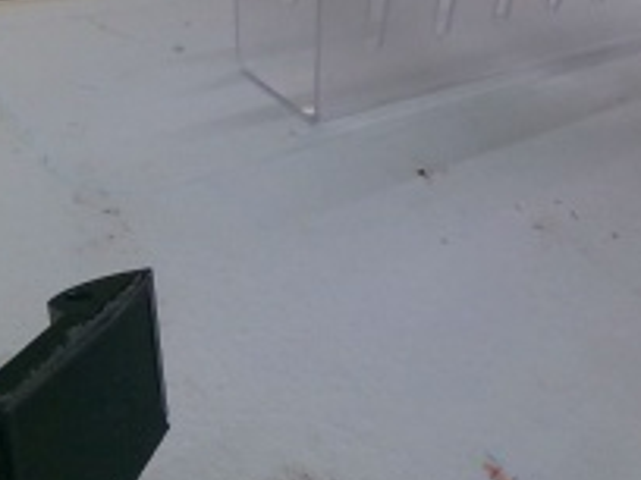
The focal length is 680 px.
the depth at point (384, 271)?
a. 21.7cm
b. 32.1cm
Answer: a.
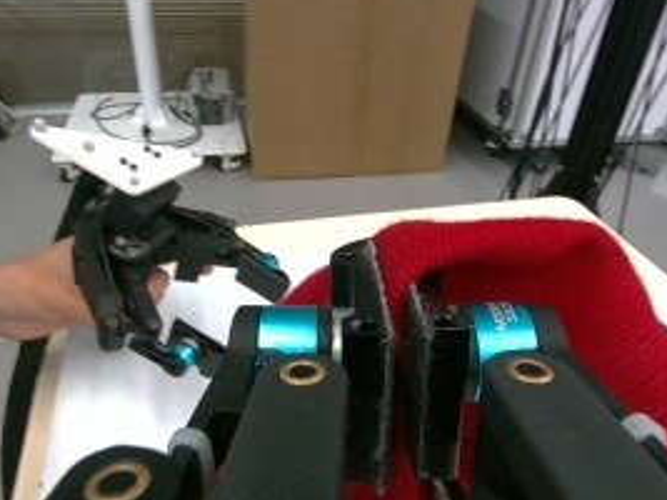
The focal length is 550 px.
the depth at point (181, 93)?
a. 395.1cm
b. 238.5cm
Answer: b.
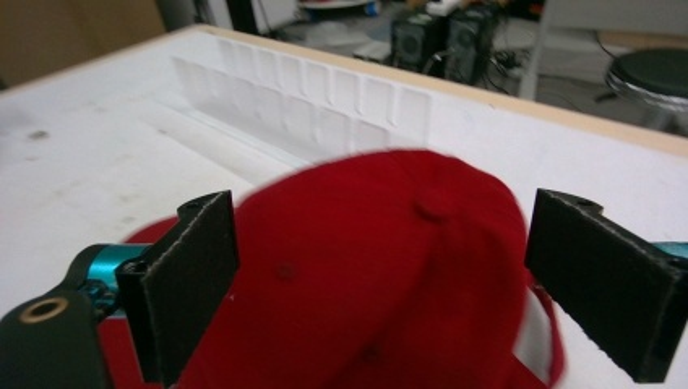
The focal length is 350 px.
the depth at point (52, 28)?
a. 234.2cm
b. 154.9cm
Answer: b.
